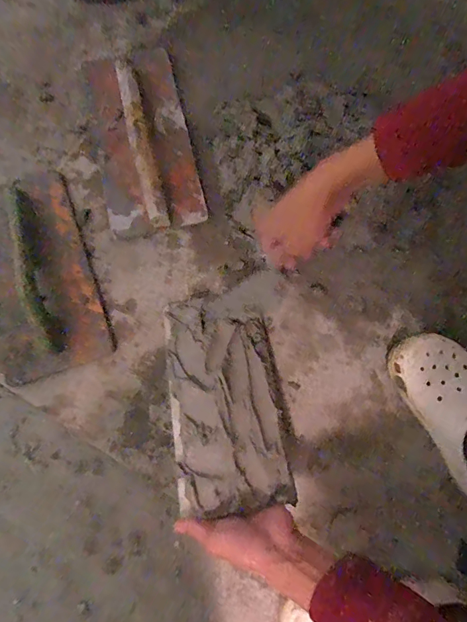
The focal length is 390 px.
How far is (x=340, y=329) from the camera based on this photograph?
559 mm

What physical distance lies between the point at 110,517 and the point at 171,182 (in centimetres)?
47.0

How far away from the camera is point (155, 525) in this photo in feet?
1.655

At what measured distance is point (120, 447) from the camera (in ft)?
1.708

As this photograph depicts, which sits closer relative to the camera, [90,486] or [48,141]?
[90,486]

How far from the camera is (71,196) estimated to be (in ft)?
1.976

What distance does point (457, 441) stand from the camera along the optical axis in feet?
1.538

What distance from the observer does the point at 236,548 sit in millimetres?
389

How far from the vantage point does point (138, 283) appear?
570 millimetres

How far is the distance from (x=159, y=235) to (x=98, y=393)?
0.797 feet

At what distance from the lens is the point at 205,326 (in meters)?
0.517

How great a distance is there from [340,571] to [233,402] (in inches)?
7.96

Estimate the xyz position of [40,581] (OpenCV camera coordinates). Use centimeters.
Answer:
(-24.4, 34.3, 49.2)

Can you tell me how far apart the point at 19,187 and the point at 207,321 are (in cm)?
35.8

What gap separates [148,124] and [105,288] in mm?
253

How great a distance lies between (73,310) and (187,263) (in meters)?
0.173

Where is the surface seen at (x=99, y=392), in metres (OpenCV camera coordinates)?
(-0.185, 0.112, 0.534)

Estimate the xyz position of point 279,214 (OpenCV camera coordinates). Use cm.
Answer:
(6.5, -13.7, 54.7)

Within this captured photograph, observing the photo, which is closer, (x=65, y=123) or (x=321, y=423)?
(x=321, y=423)

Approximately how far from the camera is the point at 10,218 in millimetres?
563

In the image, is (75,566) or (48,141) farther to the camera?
(48,141)
